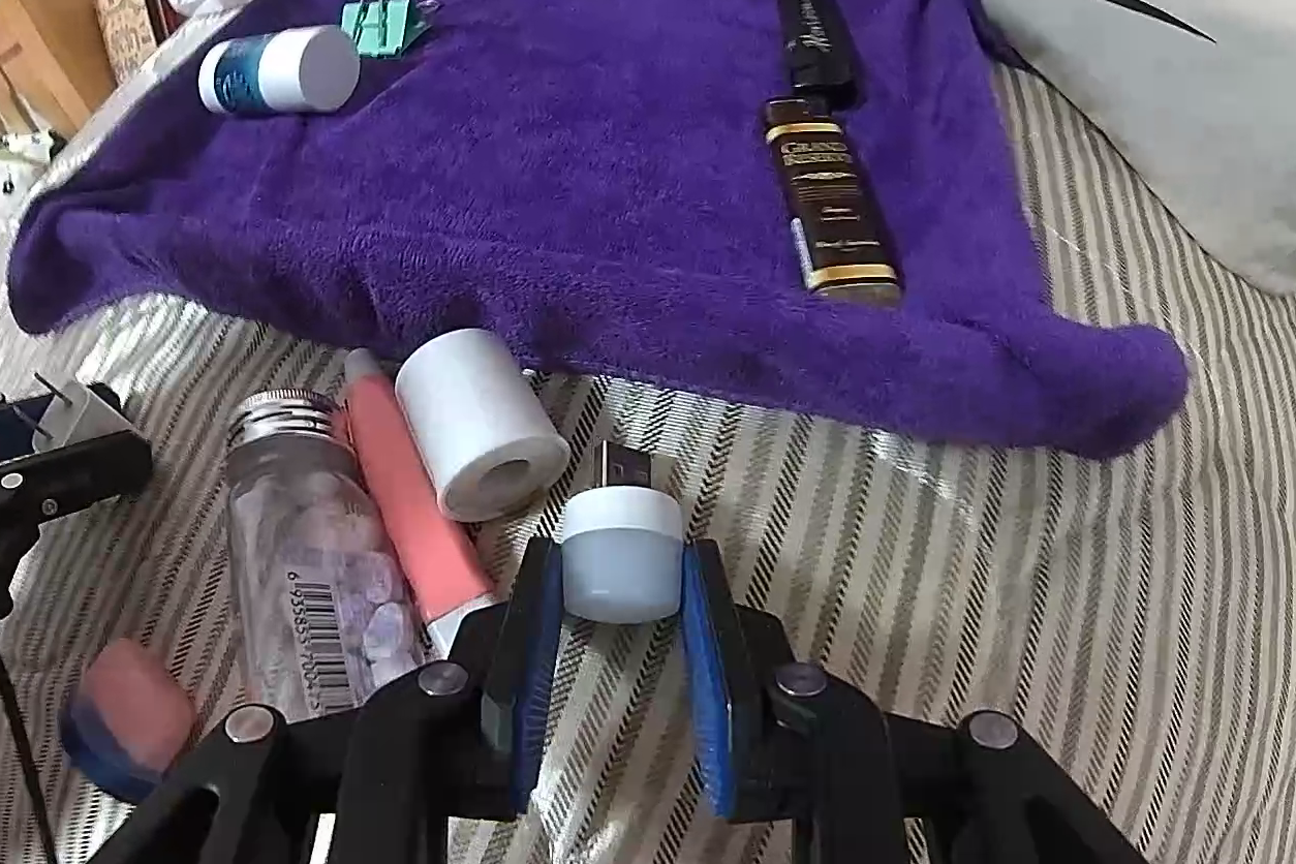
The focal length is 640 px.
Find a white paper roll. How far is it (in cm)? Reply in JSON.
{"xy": [491, 446], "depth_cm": 11.7}
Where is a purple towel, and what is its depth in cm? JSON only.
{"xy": [559, 177], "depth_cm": 18.5}
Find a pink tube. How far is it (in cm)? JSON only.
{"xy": [444, 573], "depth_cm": 12.3}
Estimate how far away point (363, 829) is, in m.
0.05
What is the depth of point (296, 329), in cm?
16.9
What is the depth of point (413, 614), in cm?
12.2
